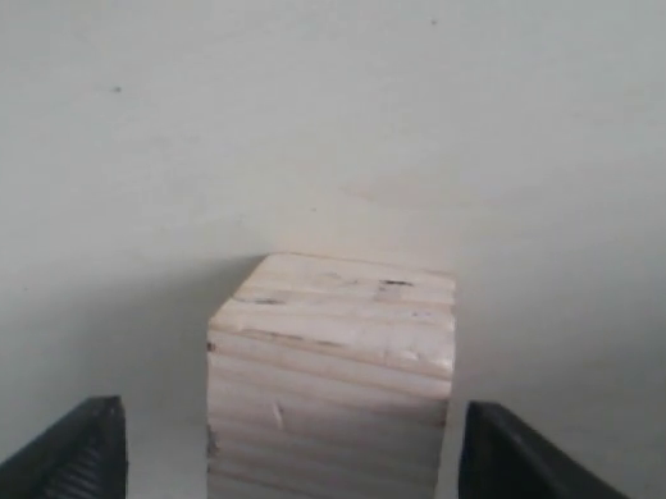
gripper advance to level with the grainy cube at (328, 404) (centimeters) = 1.2
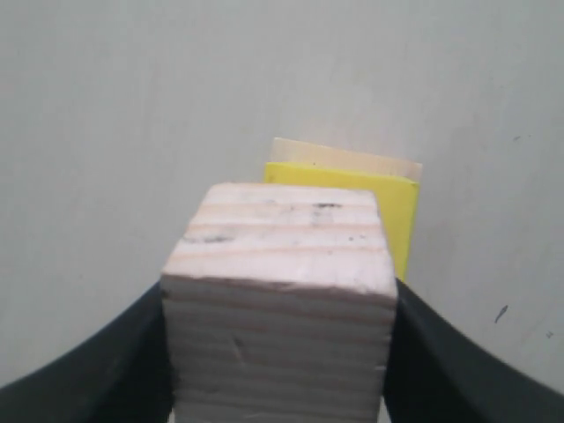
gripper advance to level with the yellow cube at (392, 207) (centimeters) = 5.2
